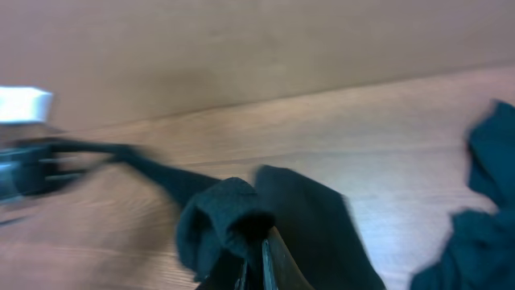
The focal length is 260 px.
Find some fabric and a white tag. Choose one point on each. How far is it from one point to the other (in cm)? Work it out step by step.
Fabric: pixel (475, 267), depth ≈ 34.9 cm
White tag: pixel (26, 101), depth ≈ 29.0 cm
Gap across the image ≈ 59.4 cm
Depth gap = 34.9 − 29.0 = 5.9 cm
Total distance = √(gap across the image² + depth gap²) = √(59.4² + 5.9²) = 59.7 cm
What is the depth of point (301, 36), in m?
0.501
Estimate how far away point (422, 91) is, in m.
0.535
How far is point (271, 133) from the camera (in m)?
0.621
